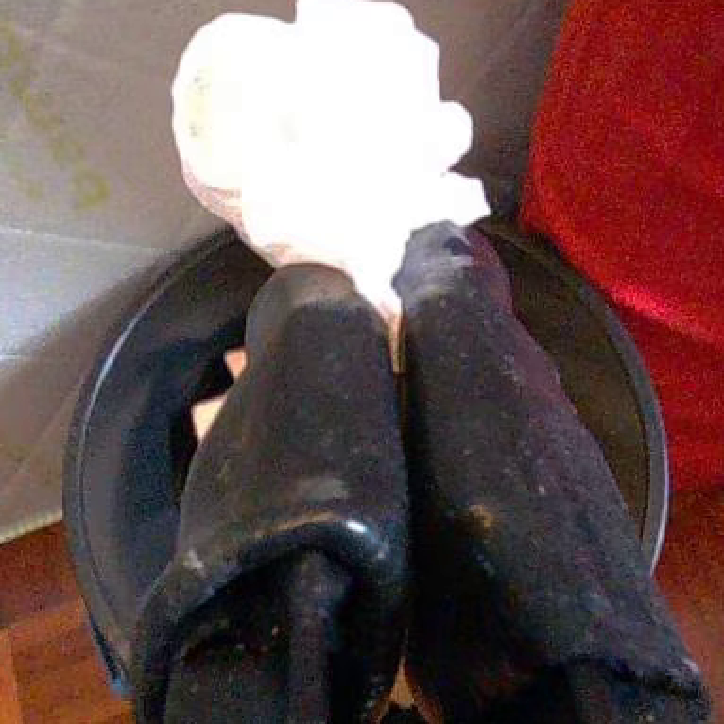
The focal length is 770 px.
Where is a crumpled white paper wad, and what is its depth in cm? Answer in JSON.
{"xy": [320, 127], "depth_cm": 8.8}
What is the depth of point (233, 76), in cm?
8.9
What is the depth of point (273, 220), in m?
0.09
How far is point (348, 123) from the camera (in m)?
0.09
